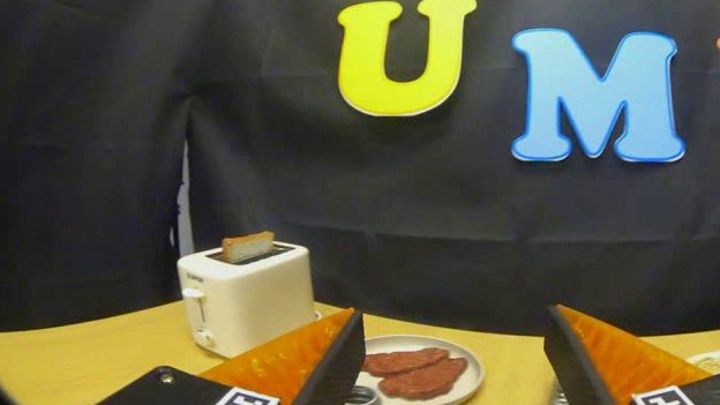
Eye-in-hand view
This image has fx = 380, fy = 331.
<question>How far back from the lens is the white toaster at [246, 298] (cm)? No need to be exact. Format: JSON</question>
<answer>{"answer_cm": 49}</answer>
<question>Quick one: depth of the white plate at [456, 398] (cm)? No need to be exact. Format: JSON</question>
<answer>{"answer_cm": 34}</answer>
<question>Compute the depth of the point at [415, 7] in camera coordinates. I need it in cm. No need to be exact. Format: JSON</question>
<answer>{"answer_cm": 71}</answer>
<question>Quick one: the point at [684, 305] or the point at [159, 241], which is farther out from the camera? Format: JSON</question>
<answer>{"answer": "point at [159, 241]"}</answer>
